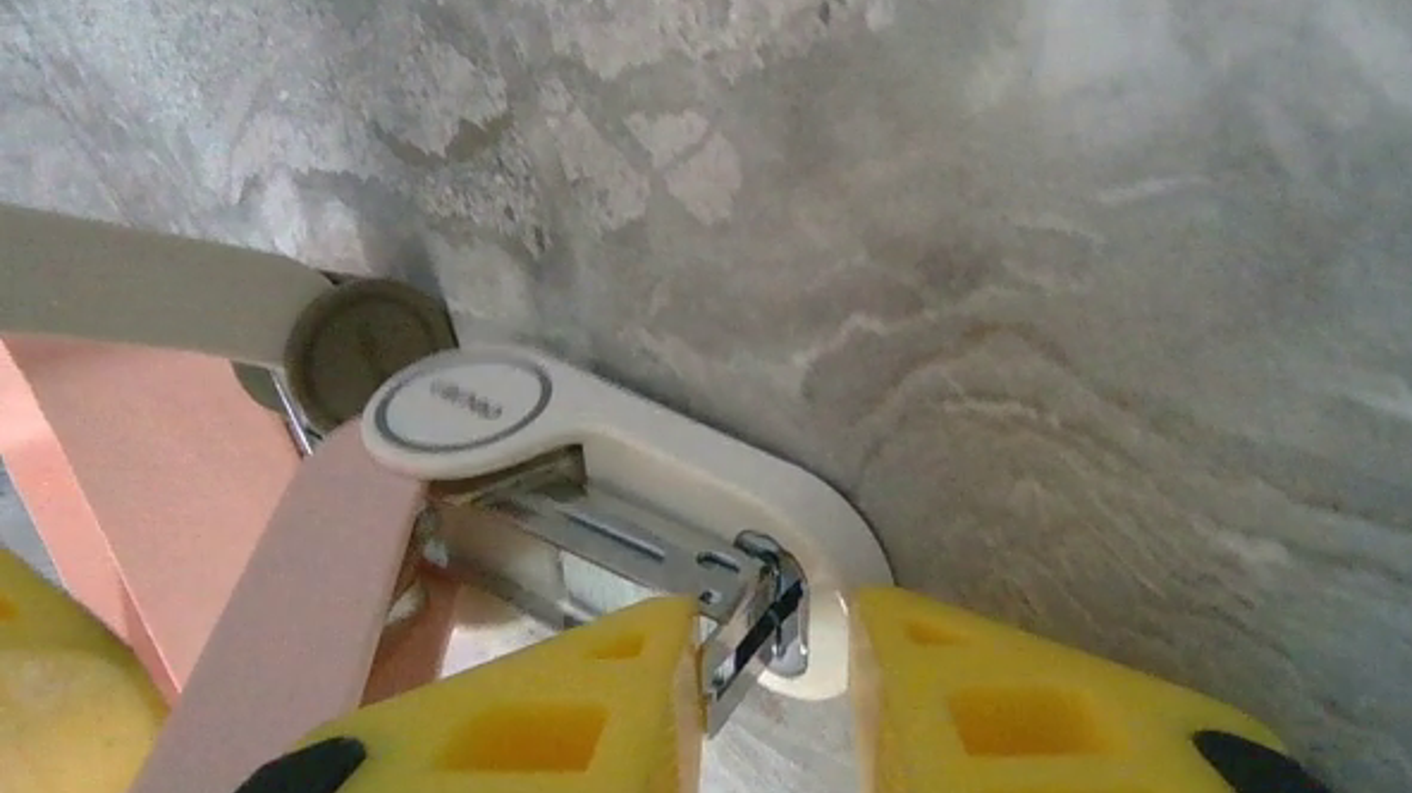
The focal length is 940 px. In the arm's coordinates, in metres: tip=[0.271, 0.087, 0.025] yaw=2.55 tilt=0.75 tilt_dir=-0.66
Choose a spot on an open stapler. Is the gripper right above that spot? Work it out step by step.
Open stapler: pixel (634, 435)
Where the gripper would land: (791, 625)
Gap right in the image: about -0.024 m
Gap up in the image: about 0.013 m
Image right, in the arm's axes = (cos(yaw), sin(yaw)) = (cos(2.55), sin(2.55)) = (-0.830, 0.558)
Image up, in the arm's axes = (-sin(yaw), cos(yaw)) = (-0.558, -0.830)
Move = gap right * image right + gap up * image up = -0.024 * (-0.830, 0.558) + 0.013 * (-0.558, -0.830) = (0.013, -0.024) m
New position = tip + move = (0.271, 0.087) + (0.013, -0.024) = (0.284, 0.063) m
Length of the move = sqrt(0.013^2 + (-0.024)^2) = 0.027 m
Lined up (within 0.02 m)? 0.027 >= 0.02, so no
